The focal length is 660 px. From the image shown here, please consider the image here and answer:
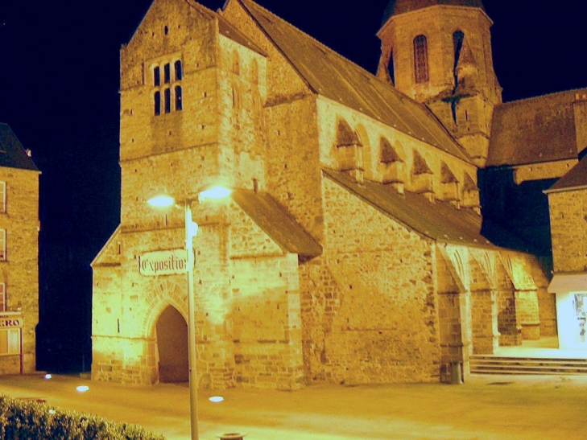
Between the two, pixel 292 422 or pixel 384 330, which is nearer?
pixel 292 422

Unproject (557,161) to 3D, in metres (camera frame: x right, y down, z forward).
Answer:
(15.29, -3.40, 38.30)

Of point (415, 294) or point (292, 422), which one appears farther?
point (415, 294)

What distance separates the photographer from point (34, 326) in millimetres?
32352

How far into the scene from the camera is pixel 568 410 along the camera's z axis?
16.8m

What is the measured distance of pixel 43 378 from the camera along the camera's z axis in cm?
2788

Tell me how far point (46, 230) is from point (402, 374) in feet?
93.0

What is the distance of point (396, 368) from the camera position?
22.5 metres

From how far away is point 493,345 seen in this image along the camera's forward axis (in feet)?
86.0

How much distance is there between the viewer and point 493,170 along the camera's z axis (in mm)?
40524

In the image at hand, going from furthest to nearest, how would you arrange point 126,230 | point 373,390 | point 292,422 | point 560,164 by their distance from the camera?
point 560,164
point 126,230
point 373,390
point 292,422

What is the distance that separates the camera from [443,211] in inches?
1244

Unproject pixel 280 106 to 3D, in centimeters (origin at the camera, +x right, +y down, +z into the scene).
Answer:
(-50, -440, 2567)

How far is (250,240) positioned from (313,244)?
265 cm

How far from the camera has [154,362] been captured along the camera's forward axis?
24300 mm

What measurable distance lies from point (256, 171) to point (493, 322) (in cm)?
1117

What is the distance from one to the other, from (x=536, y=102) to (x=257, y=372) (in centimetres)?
2940

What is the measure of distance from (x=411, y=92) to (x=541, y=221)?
12.0 meters

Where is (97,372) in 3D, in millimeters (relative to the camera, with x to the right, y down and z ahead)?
(-7535, 5892, 25489)

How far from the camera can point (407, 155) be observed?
31653mm

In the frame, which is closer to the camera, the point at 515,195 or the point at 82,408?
the point at 82,408

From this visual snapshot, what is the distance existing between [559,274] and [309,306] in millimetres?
11996

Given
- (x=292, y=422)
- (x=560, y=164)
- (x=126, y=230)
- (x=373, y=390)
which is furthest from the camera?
(x=560, y=164)
